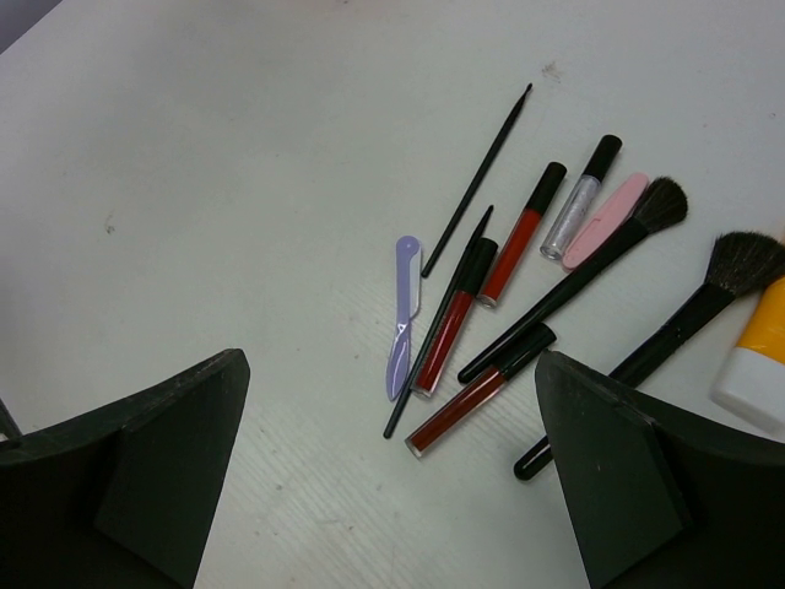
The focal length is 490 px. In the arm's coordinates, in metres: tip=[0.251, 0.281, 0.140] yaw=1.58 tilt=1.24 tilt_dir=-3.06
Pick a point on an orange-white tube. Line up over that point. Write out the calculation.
Orange-white tube: pixel (753, 350)
Where the gripper would land: (436, 416)
Offset right in the picture: about 0.162 m
Offset up in the picture: about 0.027 m
Picture right, in the arm's axes = (cos(yaw), sin(yaw)) = (cos(1.58), sin(1.58)) = (-0.009, 1.000)
Picture up, in the arm's axes = (-sin(yaw), cos(yaw)) = (-1.000, -0.009)
Move = offset right * picture right + offset up * picture up = 0.162 * (-0.009, 1.000) + 0.027 * (-1.000, -0.009) = (-0.028, 0.162) m
Target = tip + move = (0.251, 0.281) + (-0.028, 0.162) = (0.223, 0.443) m
Length of the move = sqrt((-0.028)^2 + 0.162^2) = 0.164 m
Lined up already (within 0.02 m)? 0.164 >= 0.02, so no
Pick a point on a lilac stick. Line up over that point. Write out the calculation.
Lilac stick: pixel (404, 314)
Where the gripper would land: (436, 416)
Offset right in the picture: about -0.018 m
Offset up in the picture: about 0.062 m
Picture right, in the arm's axes = (cos(yaw), sin(yaw)) = (cos(1.58), sin(1.58)) = (-0.009, 1.000)
Picture up, in the arm's axes = (-sin(yaw), cos(yaw)) = (-1.000, -0.009)
Move = offset right * picture right + offset up * picture up = -0.018 * (-0.009, 1.000) + 0.062 * (-1.000, -0.009) = (-0.062, -0.019) m
Target = tip + move = (0.251, 0.281) + (-0.062, -0.019) = (0.189, 0.262) m
Length of the move = sqrt((-0.062)^2 + (-0.019)^2) = 0.065 m
Lined up already (within 0.02 m)? 0.065 >= 0.02, so no
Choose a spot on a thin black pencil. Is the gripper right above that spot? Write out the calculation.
Thin black pencil: pixel (478, 179)
Where the gripper would land: (436, 416)
Offset right in the picture: about 0.032 m
Offset up in the picture: about 0.153 m
Picture right, in the arm's axes = (cos(yaw), sin(yaw)) = (cos(1.58), sin(1.58)) = (-0.009, 1.000)
Picture up, in the arm's axes = (-sin(yaw), cos(yaw)) = (-1.000, -0.009)
Move = offset right * picture right + offset up * picture up = 0.032 * (-0.009, 1.000) + 0.153 * (-1.000, -0.009) = (-0.153, 0.031) m
Target = tip + move = (0.251, 0.281) + (-0.153, 0.031) = (0.098, 0.312) m
Length of the move = sqrt((-0.153)^2 + 0.031^2) = 0.156 m
Lined up (within 0.02 m)? 0.156 >= 0.02, so no
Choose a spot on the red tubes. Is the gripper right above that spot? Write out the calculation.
Red tubes: pixel (455, 322)
Where the gripper would land: (436, 416)
Offset right in the picture: about 0.012 m
Offset up in the picture: about 0.053 m
Picture right, in the arm's axes = (cos(yaw), sin(yaw)) = (cos(1.58), sin(1.58)) = (-0.009, 1.000)
Picture up, in the arm's axes = (-sin(yaw), cos(yaw)) = (-1.000, -0.009)
Move = offset right * picture right + offset up * picture up = 0.012 * (-0.009, 1.000) + 0.053 * (-1.000, -0.009) = (-0.053, 0.012) m
Target = tip + move = (0.251, 0.281) + (-0.053, 0.012) = (0.198, 0.293) m
Length of the move = sqrt((-0.053)^2 + 0.012^2) = 0.054 m
Lined up (within 0.02 m)? 0.054 >= 0.02, so no
